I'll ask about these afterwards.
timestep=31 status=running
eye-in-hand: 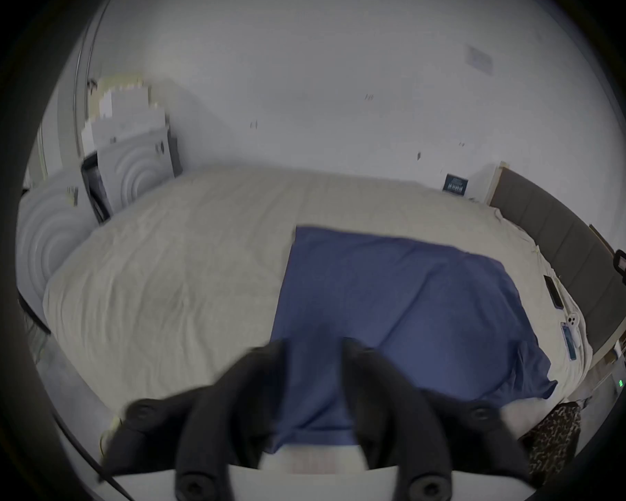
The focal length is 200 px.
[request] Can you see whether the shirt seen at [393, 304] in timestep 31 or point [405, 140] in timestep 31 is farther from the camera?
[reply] point [405, 140] in timestep 31
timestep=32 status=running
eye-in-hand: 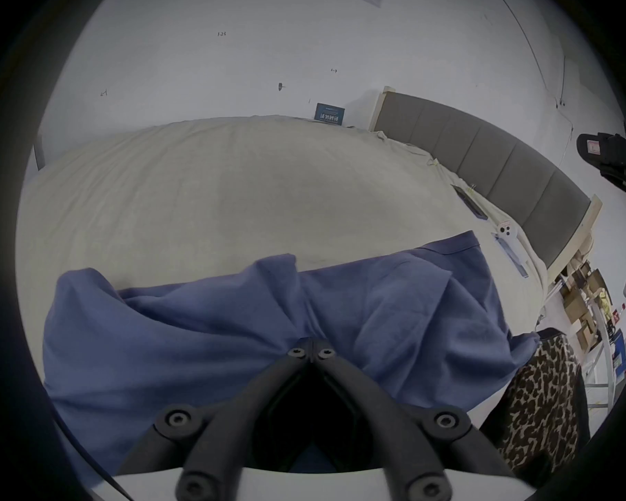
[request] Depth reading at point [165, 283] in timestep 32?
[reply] roughly 0.127 m
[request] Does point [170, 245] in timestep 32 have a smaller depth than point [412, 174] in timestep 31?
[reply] yes
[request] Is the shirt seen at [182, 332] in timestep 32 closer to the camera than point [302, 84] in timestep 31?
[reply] yes
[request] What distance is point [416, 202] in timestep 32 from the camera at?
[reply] roughly 0.342 m
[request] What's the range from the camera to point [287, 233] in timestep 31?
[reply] roughly 0.499 m
